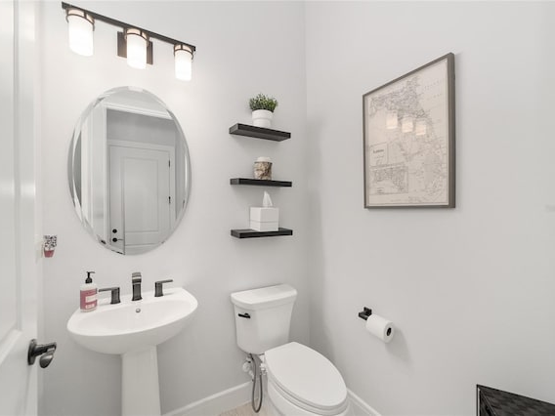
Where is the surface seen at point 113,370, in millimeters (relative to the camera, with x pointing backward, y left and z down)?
(-1330, 851, 843)

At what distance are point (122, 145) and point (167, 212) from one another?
1.40 feet

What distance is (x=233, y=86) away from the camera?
1.70 m

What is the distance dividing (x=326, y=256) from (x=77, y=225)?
4.85ft

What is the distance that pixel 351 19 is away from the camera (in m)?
1.65

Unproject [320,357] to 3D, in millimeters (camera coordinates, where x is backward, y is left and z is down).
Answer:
(-1465, -237, 830)

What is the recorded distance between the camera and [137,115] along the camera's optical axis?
1.41 m

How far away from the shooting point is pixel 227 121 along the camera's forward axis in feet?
5.48

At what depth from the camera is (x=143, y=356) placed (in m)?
1.22

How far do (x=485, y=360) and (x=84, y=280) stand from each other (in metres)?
1.82

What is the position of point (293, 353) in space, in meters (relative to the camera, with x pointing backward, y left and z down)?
(-1.49, -0.09, 0.83)

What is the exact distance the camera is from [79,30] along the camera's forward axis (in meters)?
1.17

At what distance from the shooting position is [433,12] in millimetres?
1229

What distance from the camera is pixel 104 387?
131cm

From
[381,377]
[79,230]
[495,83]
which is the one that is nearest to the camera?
[495,83]

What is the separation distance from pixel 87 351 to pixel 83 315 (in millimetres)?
265

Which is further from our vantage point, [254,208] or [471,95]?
[254,208]

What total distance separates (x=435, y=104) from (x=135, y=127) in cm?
150

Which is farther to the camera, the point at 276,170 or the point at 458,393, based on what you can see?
the point at 276,170

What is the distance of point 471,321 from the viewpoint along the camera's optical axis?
1.13m

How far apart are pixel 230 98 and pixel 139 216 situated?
917 mm

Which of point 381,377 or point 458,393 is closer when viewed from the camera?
point 458,393

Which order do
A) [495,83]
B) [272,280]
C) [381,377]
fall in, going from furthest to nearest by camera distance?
[272,280], [381,377], [495,83]
